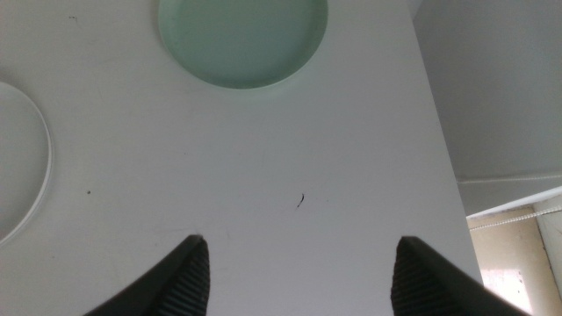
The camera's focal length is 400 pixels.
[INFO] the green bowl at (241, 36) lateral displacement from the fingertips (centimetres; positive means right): -5
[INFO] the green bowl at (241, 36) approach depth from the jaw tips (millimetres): 376
